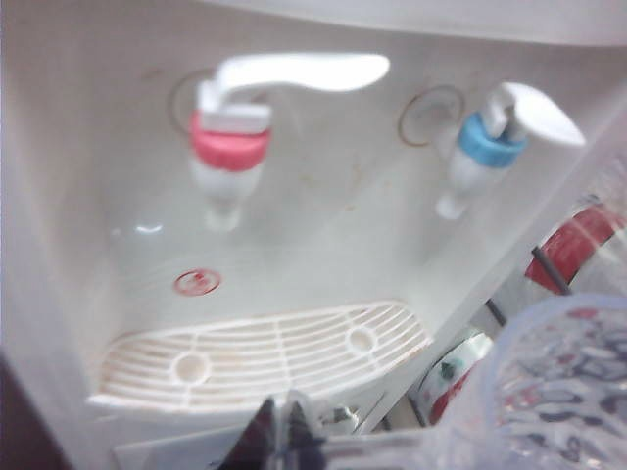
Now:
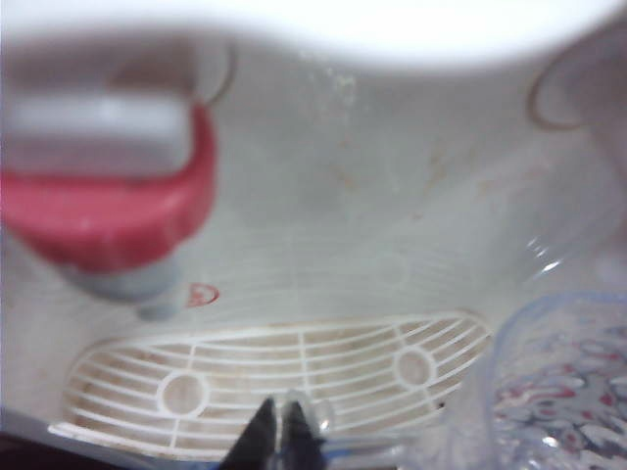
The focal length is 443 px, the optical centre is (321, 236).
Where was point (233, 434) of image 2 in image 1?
[231, 393]
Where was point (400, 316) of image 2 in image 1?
[348, 306]
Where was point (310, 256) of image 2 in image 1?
[284, 243]
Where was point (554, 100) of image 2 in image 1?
[409, 129]
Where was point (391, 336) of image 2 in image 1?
[343, 320]
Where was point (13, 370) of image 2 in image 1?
[83, 329]
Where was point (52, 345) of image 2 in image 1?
[100, 323]
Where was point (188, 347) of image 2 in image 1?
[192, 335]
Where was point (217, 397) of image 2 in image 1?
[217, 369]
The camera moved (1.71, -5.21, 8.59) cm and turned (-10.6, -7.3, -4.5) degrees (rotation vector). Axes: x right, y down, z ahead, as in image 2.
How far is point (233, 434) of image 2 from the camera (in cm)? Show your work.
In image 1: (231, 393)
Lens distortion: small
With the camera's turn undone = (231, 393) rotated by (10.6, 7.3, 4.5) degrees = (283, 299)
Shift in y = 299 - 434 = -135 px
Pixels from centre = 299 - 236 = 63 px
Depth = (focal length · move down - pixels from centre · move ahead) / shift = (443 · (-5.21) - 63 · 8.59) / (-135) = (-2308.03 - 541.17) / (-135) = -2849.2 / (-135) = 21.1 cm
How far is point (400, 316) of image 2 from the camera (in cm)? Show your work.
In image 1: (348, 306)
Lens distortion: small
With the camera's turn undone = (348, 306) rotated by (10.6, 7.3, 4.5) degrees = (402, 228)
Shift in y = 228 - 316 = -88 px
Pixels from centre = 228 - 236 = -8 px
Depth = (focal length · move down - pixels from centre · move ahead) / shift = (443 · (-5.21) - (-8) · 8.59) / (-88) = (-2308.03 - (-68.72)) / (-88) = -2239.31 / (-88) = 25.4 cm
